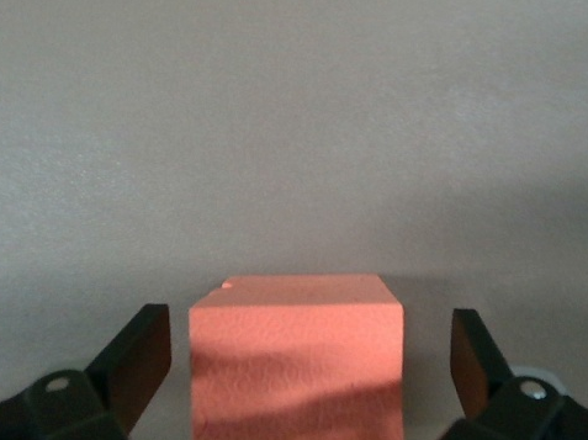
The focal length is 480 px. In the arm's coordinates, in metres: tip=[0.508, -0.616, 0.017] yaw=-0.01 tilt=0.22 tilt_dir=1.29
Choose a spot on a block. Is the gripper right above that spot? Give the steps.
Block: pixel (297, 354)
Going straight down, the gripper lands at: (311, 336)
Offset right in the picture ≈ -0.004 m
Offset up in the picture ≈ 0.003 m
Picture right, in the arm's axes = (cos(yaw), sin(yaw)) = (cos(-0.01), sin(-0.01)) = (1.000, -0.010)
Picture up, in the arm's axes = (-sin(yaw), cos(yaw)) = (0.010, 1.000)
Move = offset right × picture right + offset up × picture up = -0.004 × (1.000, -0.010) + 0.003 × (0.010, 1.000) = (-0.004, 0.003) m
Target = tip + move = (0.508, -0.616) + (-0.004, 0.003) = (0.504, -0.613) m
Length of the move = √((-0.004)² + 0.003²) = 0.005 m
Lined up (within 0.02 m)? 0.005 < 0.02, so yes
